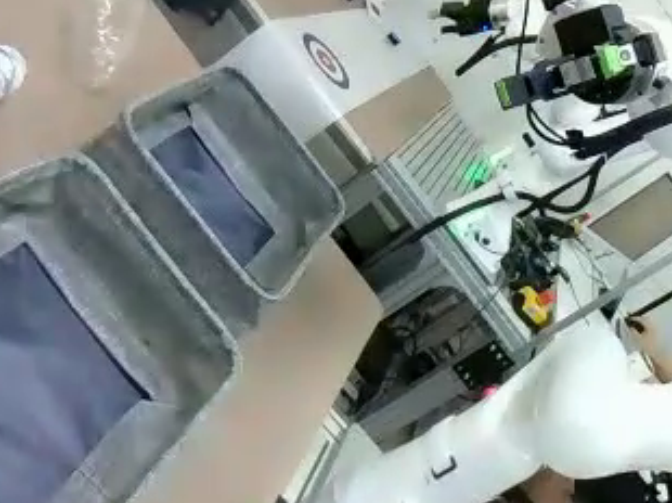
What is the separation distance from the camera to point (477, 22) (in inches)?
79.48

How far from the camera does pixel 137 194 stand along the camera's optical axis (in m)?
0.68

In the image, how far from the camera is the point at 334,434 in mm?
1051

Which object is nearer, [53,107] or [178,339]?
[178,339]

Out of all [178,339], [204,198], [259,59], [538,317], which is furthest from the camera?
[538,317]

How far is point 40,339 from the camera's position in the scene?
1.863ft

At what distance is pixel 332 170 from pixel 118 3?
3.376 feet

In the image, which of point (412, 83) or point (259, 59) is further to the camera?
point (412, 83)

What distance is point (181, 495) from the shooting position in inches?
23.42

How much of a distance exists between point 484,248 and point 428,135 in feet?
1.65

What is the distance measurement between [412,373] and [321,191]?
1.62 meters

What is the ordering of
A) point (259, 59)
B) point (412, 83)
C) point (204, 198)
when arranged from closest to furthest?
point (204, 198), point (259, 59), point (412, 83)

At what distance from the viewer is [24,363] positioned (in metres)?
0.55

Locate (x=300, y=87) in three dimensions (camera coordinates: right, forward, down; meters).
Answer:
(-0.091, 1.839, -0.385)

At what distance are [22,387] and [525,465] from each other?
0.57 m

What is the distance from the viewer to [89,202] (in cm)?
61.5

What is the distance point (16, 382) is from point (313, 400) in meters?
0.36

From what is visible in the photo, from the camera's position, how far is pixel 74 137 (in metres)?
0.74

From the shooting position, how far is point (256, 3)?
6.052 ft

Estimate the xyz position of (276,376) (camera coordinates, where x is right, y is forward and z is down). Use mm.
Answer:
(-62, 789, 124)

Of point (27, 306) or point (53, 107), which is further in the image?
point (53, 107)

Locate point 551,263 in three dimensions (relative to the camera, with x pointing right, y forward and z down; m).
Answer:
(0.649, 2.321, 0.031)

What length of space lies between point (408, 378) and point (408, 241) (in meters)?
0.60
